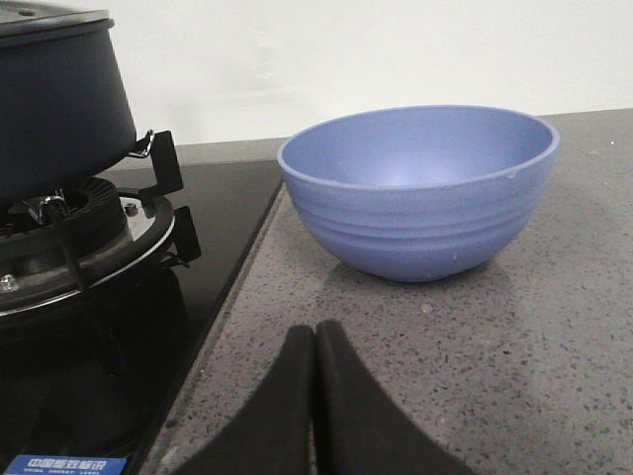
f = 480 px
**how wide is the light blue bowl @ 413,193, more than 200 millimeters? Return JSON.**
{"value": false}

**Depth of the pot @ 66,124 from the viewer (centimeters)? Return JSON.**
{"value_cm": 27.8}

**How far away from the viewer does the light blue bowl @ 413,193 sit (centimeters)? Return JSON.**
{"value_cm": 20.6}

